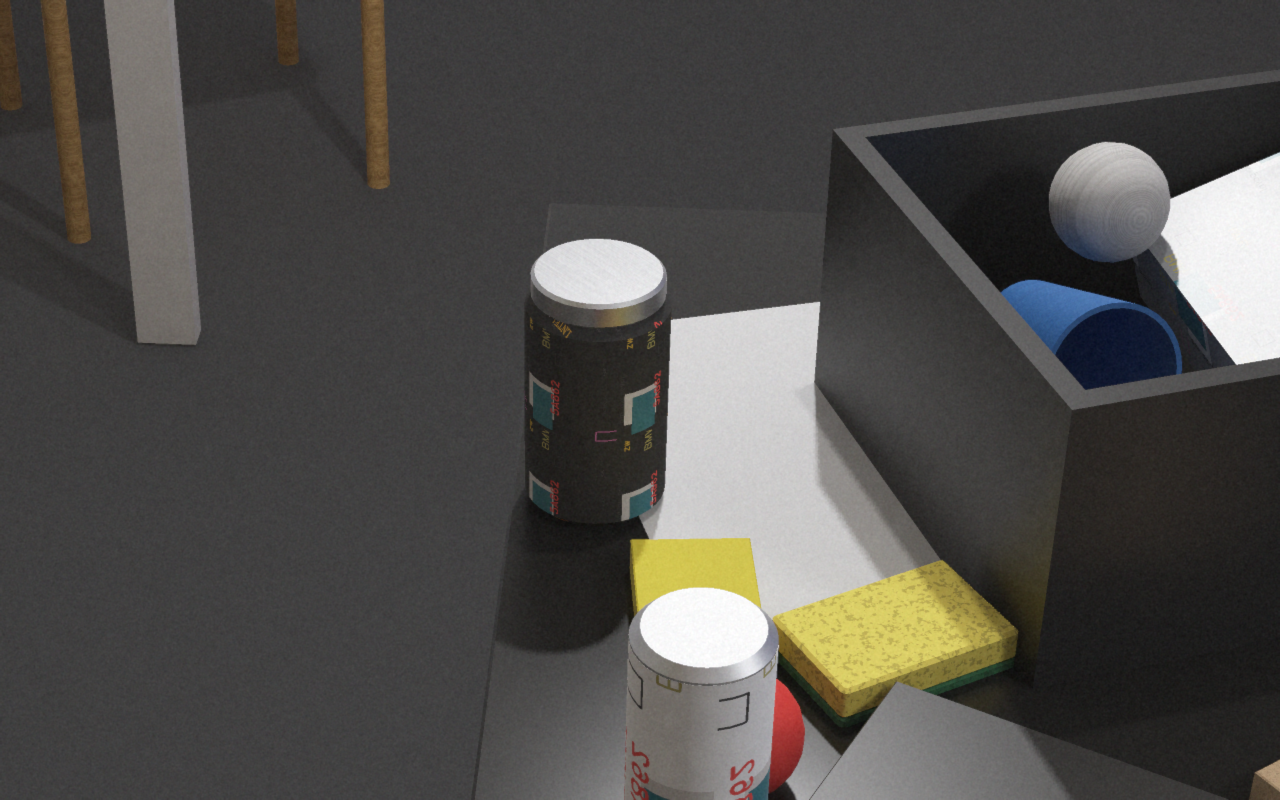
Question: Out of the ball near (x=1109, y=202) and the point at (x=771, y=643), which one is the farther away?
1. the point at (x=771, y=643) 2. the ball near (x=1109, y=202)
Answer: 2

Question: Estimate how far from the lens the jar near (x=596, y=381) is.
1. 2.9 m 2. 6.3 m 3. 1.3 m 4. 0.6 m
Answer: 3

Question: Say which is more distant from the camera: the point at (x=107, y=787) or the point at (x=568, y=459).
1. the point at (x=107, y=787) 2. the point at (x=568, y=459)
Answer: 1

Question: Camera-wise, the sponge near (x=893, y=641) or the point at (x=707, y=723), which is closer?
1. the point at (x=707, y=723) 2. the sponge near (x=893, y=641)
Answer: 1

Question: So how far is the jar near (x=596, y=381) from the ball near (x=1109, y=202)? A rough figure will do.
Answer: 0.3 m

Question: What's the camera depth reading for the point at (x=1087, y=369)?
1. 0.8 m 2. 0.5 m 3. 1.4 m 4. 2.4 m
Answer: 3

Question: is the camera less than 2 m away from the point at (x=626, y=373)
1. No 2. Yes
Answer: 2

